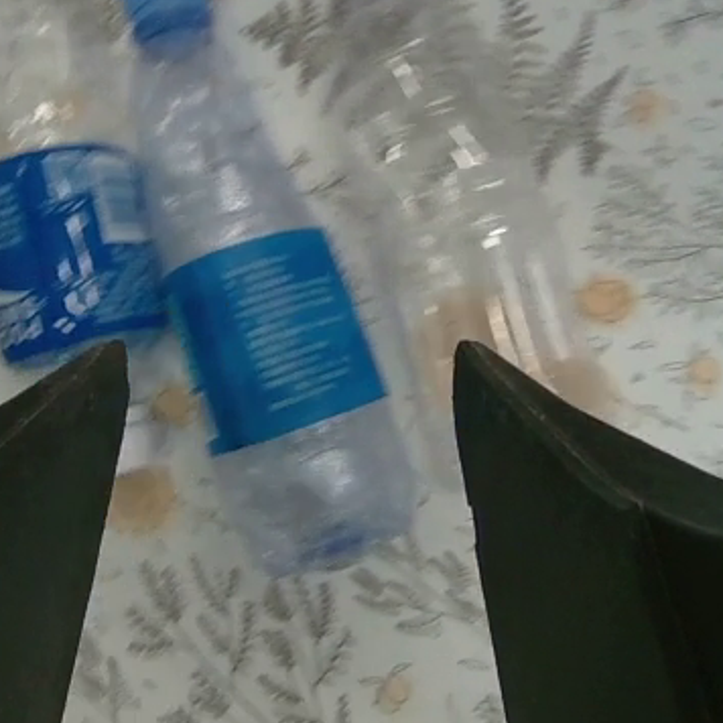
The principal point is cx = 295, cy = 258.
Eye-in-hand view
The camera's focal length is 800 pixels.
(1) How far and in which direction is the blue label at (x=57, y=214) from the gripper's fingertips? Give it as x, y, z in millimetres using camera axes x right, y up, z forward.
Solution: (-78, 34, 118)
